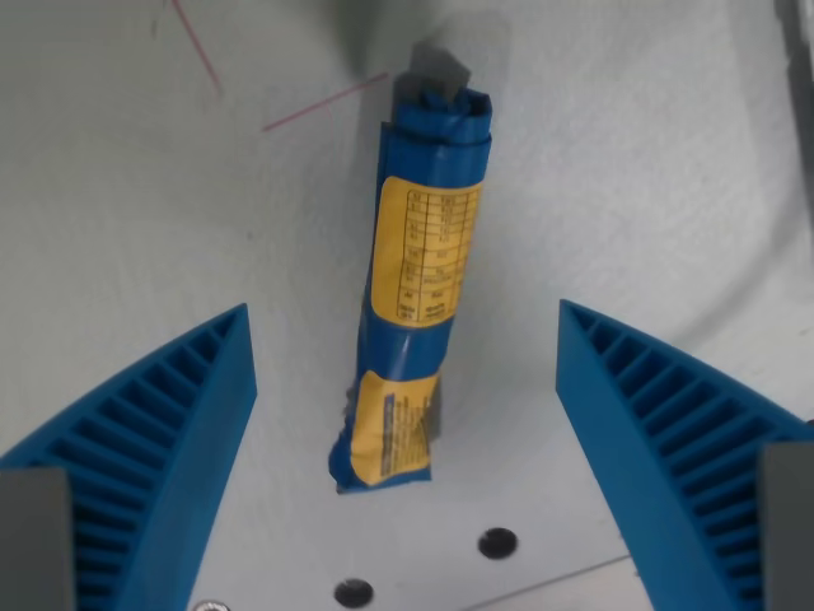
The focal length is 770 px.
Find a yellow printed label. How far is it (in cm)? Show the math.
Position in the image: (425, 225)
Endpoints: (413, 326), (431, 187)
Apparent span = √((431 - 413)² + (326 - 187)²) = 140 px
True span ≈ 4.8 cm
Distance = focal length · true span / apparent span = 770 · 4.8 / 140 = 26.4 cm
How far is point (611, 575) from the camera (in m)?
0.356
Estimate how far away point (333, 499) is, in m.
0.332
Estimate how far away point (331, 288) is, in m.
0.288
